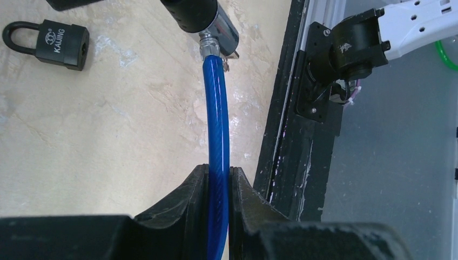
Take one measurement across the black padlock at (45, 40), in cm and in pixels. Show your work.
Real size ≈ 5.3 cm
Endpoints: (41, 60), (50, 20)
Apparent size = √((50 − 41)² + (60 − 20)²) = 41 px
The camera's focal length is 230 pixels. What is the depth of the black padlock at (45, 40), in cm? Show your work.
Distance = focal length × real size / apparent size = 230 × 5.3 / 41 = 29.7 cm
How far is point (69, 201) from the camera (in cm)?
29.9
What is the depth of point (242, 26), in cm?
42.1
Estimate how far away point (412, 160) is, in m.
0.537
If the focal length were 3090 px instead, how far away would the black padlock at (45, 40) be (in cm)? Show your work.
Distance = focal length × real size / apparent size = 3090 × 5.3 / 41 = 399.4 cm
